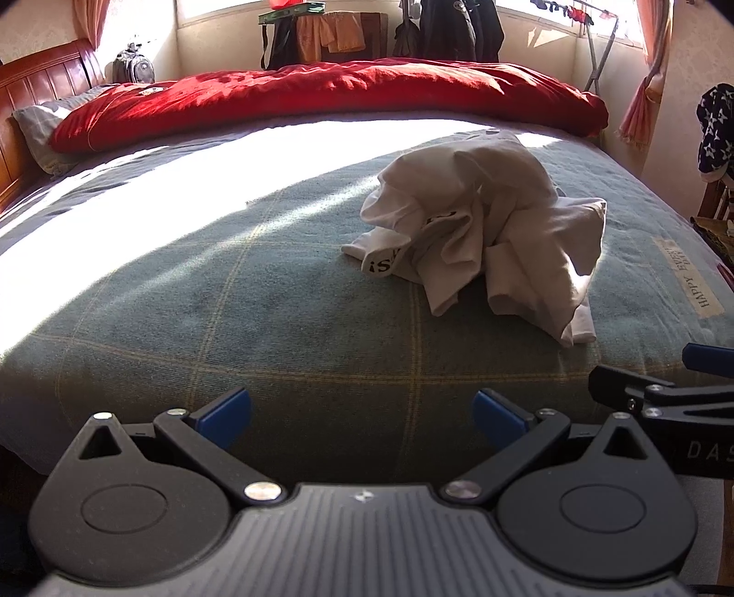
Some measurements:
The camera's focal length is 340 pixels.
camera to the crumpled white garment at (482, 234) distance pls 9.5 inches
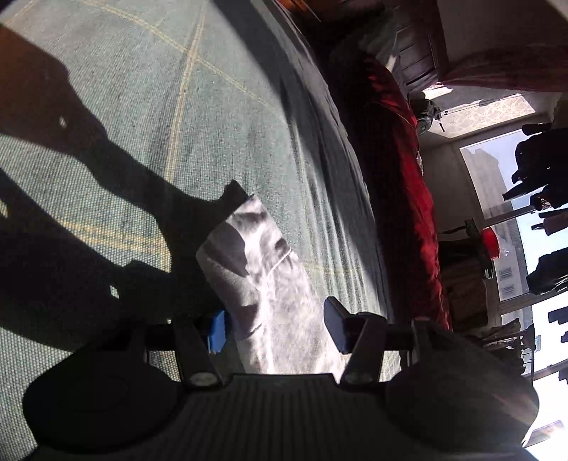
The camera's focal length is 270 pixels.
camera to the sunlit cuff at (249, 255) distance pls 5.7 inches
